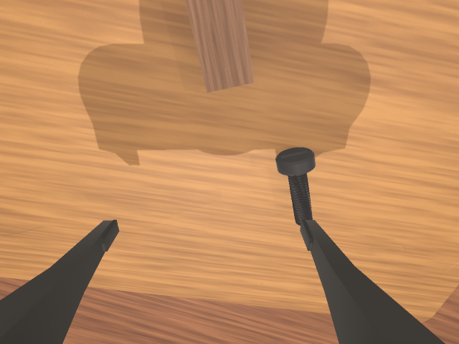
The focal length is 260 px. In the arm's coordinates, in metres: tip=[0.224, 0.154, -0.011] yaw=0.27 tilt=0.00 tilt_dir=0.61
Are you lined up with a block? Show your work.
Block: pixel (221, 42)
Going straight down, the gripper lands at: (214, 180)
Error right in the image ≈ 0.006 m
Error up in the image ≈ 0.082 m
Image right, in the arm's axes = (cos(yaw), sin(yaw)) = (cos(0.27), sin(0.27)) = (0.964, 0.267)
Image up, in the arm's axes = (-sin(yaw), cos(yaw)) = (-0.267, 0.964)
Move = error right · image right + error up · image up = 0.006 · (0.964, 0.267) + 0.082 · (-0.267, 0.964) = (-0.016, 0.081) m
Goal = tip + move = (0.224, 0.154) + (-0.016, 0.081) = (0.208, 0.235) m
Distance to move = √((-0.016)² + 0.081²) = 0.083 m
Lined up (within 0.02 m)? 0.083 ≥ 0.02, so no
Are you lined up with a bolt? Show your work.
Bolt: pixel (298, 185)
Going straight down, the gripper lands at: (214, 180)
Error right in the image ≈ 0.052 m
Error up in the image ≈ 0.005 m
Image right, in the arm's axes = (cos(yaw), sin(yaw)) = (cos(0.27), sin(0.27)) = (0.964, 0.267)
Image up, in the arm's axes = (-sin(yaw), cos(yaw)) = (-0.267, 0.964)
Move = error right · image right + error up · image up = 0.052 · (0.964, 0.267) + 0.005 · (-0.267, 0.964) = (0.049, 0.019) m
Goal = tip + move = (0.224, 0.154) + (0.049, 0.019) = (0.273, 0.173) m
Distance to move = √(0.049² + 0.019²) = 0.053 m
Lined up (within 0.02 m)? 0.053 ≥ 0.02, so no
